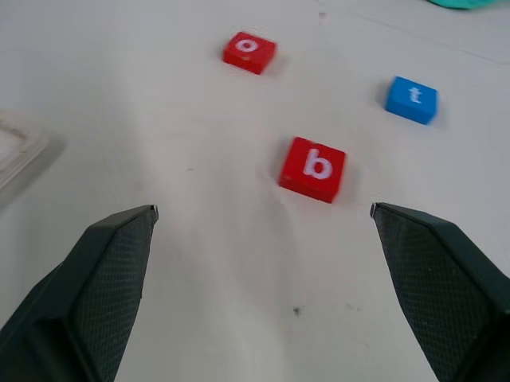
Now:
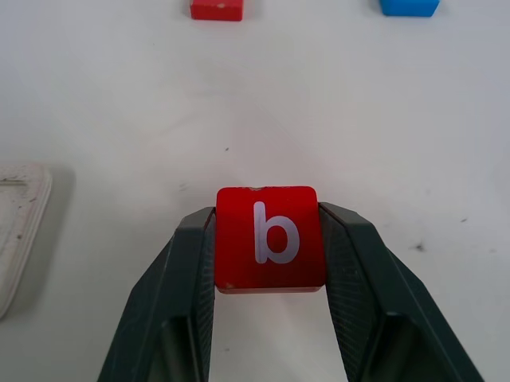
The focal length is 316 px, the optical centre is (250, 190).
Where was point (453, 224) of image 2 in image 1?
[340, 306]
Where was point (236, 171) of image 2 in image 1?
[185, 190]
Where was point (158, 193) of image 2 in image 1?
[116, 183]
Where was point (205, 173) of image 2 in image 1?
[160, 181]
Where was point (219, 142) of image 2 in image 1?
[186, 162]
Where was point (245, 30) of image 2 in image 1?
[258, 83]
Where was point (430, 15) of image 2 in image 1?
[426, 122]
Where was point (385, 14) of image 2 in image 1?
[386, 109]
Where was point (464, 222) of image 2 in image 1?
[352, 308]
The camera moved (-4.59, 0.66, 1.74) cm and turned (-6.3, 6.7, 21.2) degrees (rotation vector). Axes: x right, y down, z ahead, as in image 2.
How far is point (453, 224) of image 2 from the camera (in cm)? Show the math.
Match in image 1: (340, 306)
Lens distortion: small
With the camera's turn undone = (340, 306) rotated by (6.3, -6.7, -21.2) degrees = (327, 235)
Shift in x = 327 − 453 = -126 px
Pixels from centre = 327 − 250 = 77 px
Depth = (focal length × move right − pixels from centre × move ahead) ÷ shift = (316 × (-4.59) − 77 × 1.74) ÷ (-126) = (-1450.44 − 133.98) ÷ (-126) = -1584.42 ÷ (-126) = 12.6 cm
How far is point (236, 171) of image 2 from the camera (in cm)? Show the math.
Match in image 1: (185, 190)
Lens distortion: small
With the camera's turn undone = (185, 190) rotated by (6.3, -6.7, -21.2) degrees = (144, 187)
Shift in x = 144 − 236 = -92 px
Pixels from centre = 144 − 250 = -106 px
Depth = (focal length × move right − pixels from centre × move ahead) ÷ shift = (316 × (-4.59) − (-106) × 1.74) ÷ (-92) = (-1450.44 − (-184.44)) ÷ (-92) = -1266 ÷ (-92) = 13.8 cm
